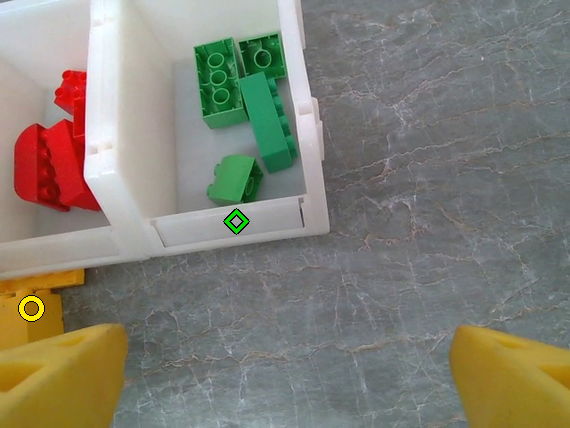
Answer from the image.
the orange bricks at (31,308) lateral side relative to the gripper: Left
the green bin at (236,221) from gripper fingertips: 0.128 meters
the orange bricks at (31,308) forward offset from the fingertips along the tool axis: 0.113 meters
